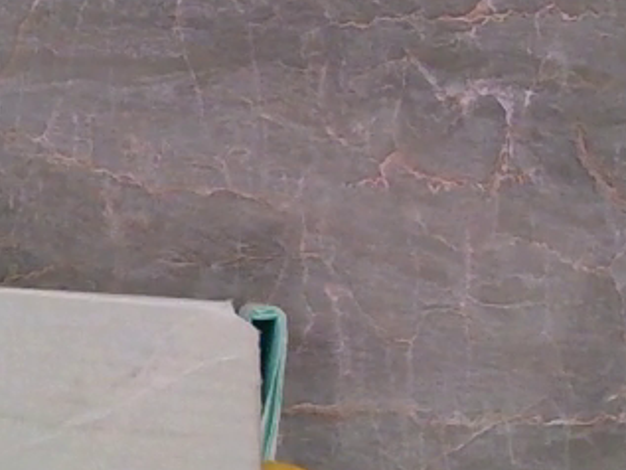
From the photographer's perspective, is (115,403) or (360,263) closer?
(115,403)

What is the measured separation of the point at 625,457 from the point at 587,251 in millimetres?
57

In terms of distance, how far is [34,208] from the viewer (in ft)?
0.674

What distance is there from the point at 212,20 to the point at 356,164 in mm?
57

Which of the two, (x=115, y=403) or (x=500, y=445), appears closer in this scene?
(x=115, y=403)

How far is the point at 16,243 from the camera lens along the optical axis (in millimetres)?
205

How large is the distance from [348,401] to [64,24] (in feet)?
0.427

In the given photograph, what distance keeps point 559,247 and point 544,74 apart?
4.9 cm

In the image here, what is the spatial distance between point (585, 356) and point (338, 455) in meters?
0.073

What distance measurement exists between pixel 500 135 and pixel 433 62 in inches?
1.09

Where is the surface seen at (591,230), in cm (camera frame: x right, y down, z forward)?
(7.7, -0.1, 22.1)

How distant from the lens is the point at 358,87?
0.707 feet

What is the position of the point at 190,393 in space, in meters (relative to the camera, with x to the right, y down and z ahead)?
(-0.014, 0.017, 0.085)

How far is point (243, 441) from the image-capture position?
0.264 ft

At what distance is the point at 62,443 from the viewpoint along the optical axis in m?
0.078

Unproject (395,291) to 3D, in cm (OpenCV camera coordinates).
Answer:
(2.2, 1.5, 21.5)

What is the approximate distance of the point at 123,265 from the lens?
0.207 m

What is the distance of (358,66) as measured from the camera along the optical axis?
216 mm

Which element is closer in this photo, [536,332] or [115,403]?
[115,403]

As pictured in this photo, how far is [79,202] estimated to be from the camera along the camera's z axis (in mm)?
207

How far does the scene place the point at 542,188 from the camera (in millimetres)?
220
